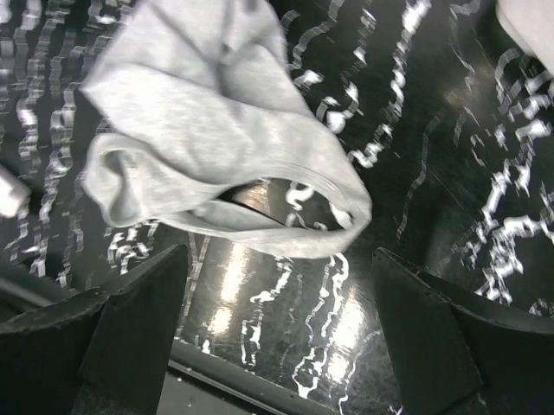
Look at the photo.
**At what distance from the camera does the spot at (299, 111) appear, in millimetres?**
I'd estimate 303 mm.

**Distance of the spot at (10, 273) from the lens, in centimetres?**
Around 41.6 cm.

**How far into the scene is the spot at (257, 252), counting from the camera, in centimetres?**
Around 32.6 cm.

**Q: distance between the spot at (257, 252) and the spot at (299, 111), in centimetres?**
Around 13.6 cm.

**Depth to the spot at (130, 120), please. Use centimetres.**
30.1 cm, roughly.

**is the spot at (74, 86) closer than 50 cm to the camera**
yes

